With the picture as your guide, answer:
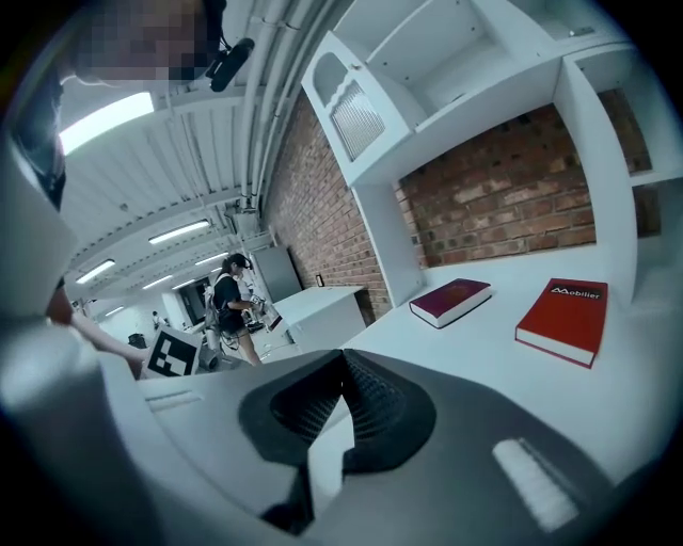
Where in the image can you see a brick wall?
[502, 204]

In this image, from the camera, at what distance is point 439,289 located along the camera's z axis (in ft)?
1.678

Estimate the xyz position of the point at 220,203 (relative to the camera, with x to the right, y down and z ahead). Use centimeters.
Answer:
(-215.7, -115.9, 227.3)

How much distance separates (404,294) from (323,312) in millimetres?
584

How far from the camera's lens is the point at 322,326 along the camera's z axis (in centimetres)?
102.3

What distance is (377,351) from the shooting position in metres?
0.405

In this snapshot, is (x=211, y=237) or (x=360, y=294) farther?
(x=211, y=237)

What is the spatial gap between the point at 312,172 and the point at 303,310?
112.8 cm

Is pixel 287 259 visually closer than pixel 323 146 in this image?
No

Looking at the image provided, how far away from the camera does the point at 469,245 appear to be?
0.561 metres

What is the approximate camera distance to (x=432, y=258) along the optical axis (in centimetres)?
71.8

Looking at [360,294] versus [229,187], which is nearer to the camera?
[360,294]

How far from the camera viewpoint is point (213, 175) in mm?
1792

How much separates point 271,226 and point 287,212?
107.2 cm

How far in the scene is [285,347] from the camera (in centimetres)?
225.4

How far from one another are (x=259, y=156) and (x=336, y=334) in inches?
80.46

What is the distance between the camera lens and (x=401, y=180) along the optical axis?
2.255 feet

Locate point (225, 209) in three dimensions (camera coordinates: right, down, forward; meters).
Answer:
(-2.421, -1.229, 2.732)
